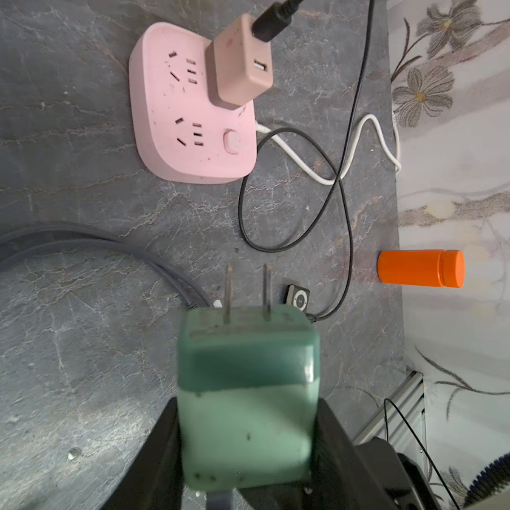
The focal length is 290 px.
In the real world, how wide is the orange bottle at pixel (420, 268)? 52 mm
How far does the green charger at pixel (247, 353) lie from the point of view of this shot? 72 mm
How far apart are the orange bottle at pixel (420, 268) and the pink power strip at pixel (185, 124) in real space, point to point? 405 mm
